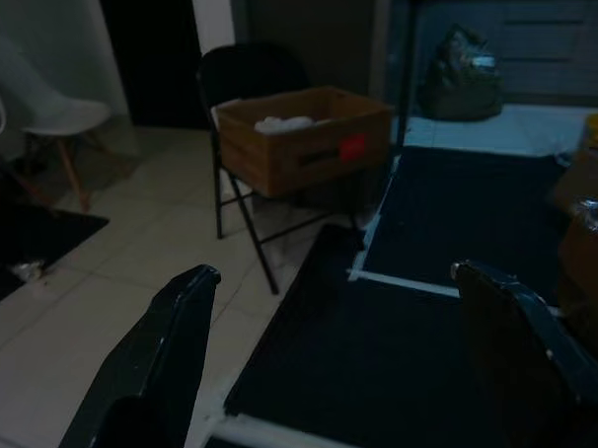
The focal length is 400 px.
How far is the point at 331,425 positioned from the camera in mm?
926

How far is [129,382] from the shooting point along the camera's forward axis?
67 mm

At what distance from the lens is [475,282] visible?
0.312ft

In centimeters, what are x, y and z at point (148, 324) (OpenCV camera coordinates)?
(-2.9, 1.9, 7.9)

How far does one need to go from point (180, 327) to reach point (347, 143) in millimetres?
1052

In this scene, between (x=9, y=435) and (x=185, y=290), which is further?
(x=9, y=435)

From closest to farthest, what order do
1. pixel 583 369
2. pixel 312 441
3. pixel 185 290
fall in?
pixel 583 369 < pixel 185 290 < pixel 312 441

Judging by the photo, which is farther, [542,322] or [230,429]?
[230,429]

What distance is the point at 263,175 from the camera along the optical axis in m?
1.012

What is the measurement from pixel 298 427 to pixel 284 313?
348 millimetres

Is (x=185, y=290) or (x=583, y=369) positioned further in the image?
(x=185, y=290)

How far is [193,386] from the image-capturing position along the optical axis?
90 mm

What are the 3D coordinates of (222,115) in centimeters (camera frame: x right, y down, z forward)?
(-20.5, -29.2, 109.8)

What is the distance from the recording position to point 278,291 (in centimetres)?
128.1

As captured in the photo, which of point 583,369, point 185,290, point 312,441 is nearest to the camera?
point 583,369

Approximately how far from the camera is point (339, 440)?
892 mm

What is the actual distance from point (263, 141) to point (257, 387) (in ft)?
1.980

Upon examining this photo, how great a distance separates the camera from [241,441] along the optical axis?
2.984 feet

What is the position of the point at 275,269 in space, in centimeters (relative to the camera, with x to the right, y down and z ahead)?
(-7.7, 15.4, 137.1)

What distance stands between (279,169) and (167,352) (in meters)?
0.944

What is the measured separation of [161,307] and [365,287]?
122.3cm

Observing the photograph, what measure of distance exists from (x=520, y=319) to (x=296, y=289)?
1218mm

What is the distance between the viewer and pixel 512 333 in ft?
0.251
